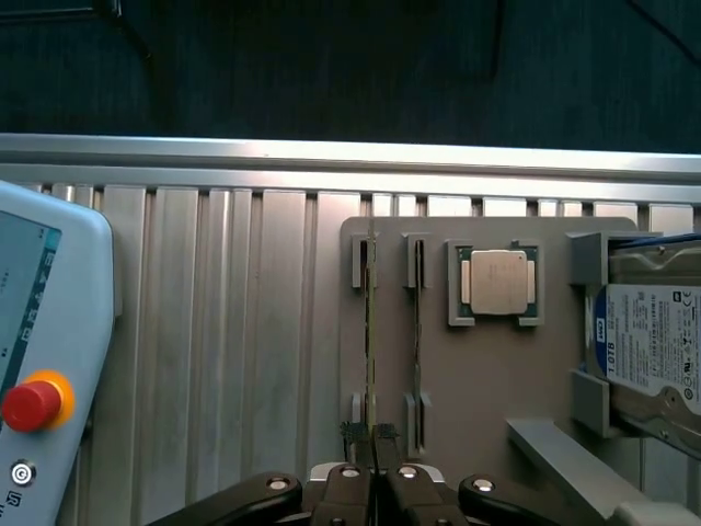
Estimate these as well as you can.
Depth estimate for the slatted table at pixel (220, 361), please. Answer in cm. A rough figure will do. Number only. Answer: 31
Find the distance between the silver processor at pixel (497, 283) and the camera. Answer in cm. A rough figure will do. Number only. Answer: 29
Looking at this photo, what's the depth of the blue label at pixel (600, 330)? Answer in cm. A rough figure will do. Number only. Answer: 27
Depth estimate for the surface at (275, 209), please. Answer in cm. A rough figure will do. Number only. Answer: 32
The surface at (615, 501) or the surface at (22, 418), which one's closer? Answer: surface at (615, 501)
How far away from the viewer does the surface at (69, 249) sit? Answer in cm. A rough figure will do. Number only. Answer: 28
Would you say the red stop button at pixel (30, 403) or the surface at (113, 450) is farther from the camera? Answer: surface at (113, 450)
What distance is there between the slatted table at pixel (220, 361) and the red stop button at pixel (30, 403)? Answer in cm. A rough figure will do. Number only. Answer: 11
